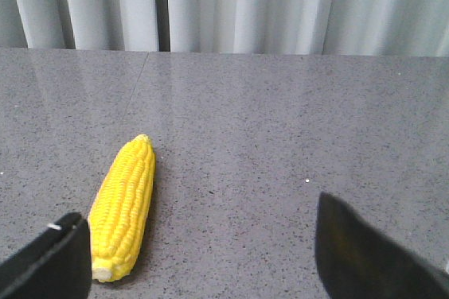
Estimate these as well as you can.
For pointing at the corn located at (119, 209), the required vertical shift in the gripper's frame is down.
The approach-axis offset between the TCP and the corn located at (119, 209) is 18.6 centimeters.
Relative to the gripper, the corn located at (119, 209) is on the left.
